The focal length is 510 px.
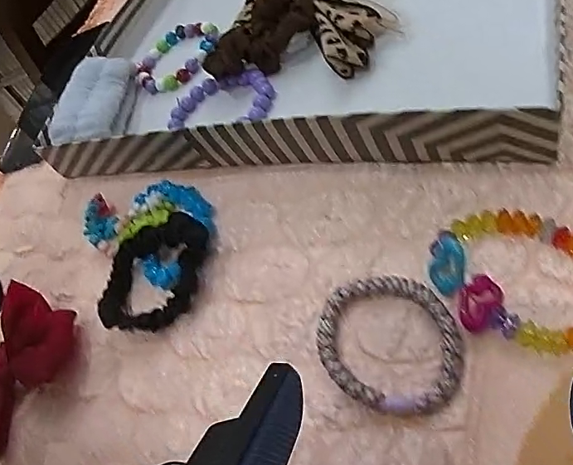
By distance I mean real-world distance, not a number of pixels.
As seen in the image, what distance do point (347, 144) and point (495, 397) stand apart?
12.8 centimetres

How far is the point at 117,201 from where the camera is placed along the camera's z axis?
0.313 m

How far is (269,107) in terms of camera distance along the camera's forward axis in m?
0.292

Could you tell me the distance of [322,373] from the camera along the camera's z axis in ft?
0.663

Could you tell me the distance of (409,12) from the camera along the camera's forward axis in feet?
0.950

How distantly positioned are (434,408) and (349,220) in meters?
0.094

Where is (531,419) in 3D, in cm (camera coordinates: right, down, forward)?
(8.4, 6.8, 15.8)

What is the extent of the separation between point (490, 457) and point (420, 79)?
7.45 inches

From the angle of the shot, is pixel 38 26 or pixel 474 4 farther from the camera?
pixel 38 26

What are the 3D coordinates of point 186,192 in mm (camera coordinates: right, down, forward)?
(-56, -21, 279)

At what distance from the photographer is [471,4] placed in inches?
10.75

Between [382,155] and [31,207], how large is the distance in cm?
27.0

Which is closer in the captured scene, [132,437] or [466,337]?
[466,337]

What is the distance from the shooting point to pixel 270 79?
12.05 inches

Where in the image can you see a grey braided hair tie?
(391,348)

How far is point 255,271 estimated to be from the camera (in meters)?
0.240

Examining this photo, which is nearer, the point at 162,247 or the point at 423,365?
the point at 423,365

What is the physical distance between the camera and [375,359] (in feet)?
0.642
